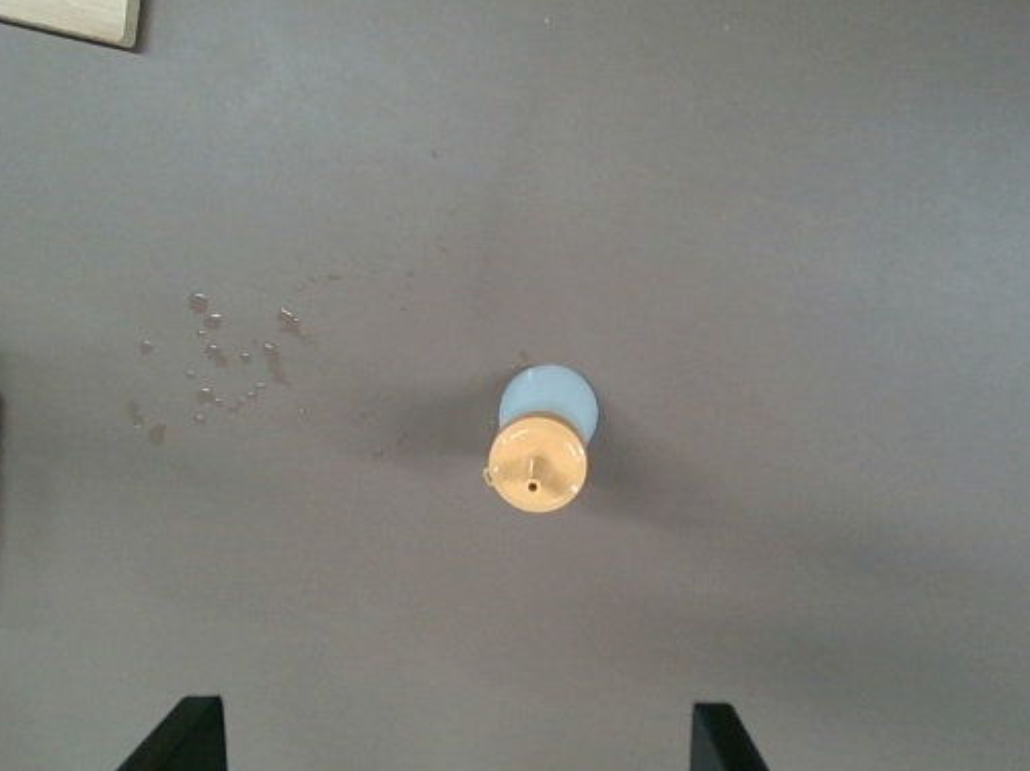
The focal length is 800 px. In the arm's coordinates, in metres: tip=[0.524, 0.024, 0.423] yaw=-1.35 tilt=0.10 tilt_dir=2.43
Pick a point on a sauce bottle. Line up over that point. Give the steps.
Sauce bottle: pixel (541, 445)
Where the gripper would land: (532, 453)
Gap right in the image ≈ 0.005 m
Gap up in the image ≈ 0.004 m
Image right, in the arm's axes = (cos(yaw), sin(yaw)) = (cos(-1.35), sin(-1.35)) = (0.219, -0.976)
Image up, in the arm's axes = (-sin(yaw), cos(yaw)) = (0.976, 0.219)
Move = gap right · image right + gap up · image up = 0.005 · (0.219, -0.976) + 0.004 · (0.976, 0.219) = (0.005, -0.004) m
Goal = tip + move = (0.524, 0.024) + (0.005, -0.004) = (0.529, 0.020) m
Distance to move = √(0.005² + (-0.004)²) = 0.006 m
Lined up before the move (within 0.02 m)? 0.006 < 0.02, so yes
